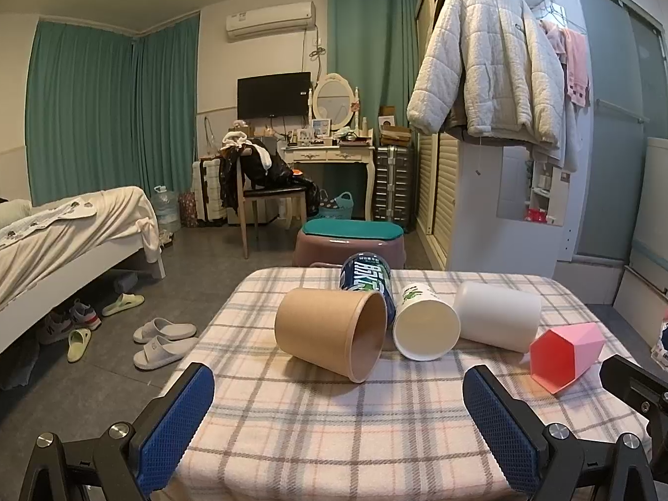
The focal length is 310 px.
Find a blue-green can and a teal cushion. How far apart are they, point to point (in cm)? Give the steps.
Blue-green can: at (366, 278), depth ~ 35.3 cm
Teal cushion: at (354, 229), depth ~ 93.0 cm
Offset across the image ~ 15.5 cm
Depth offset = 93.0 - 35.3 = 57.7 cm
Distance = sqrt(offset across the image**2 + depth offset**2) = sqrt(15.5**2 + 57.7**2) = 59.7 cm
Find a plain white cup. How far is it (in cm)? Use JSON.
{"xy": [497, 317], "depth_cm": 30.1}
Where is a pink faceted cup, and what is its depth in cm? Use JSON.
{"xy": [566, 354], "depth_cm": 22.9}
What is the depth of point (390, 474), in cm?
19.2
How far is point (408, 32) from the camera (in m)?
2.039
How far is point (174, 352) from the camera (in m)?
1.018
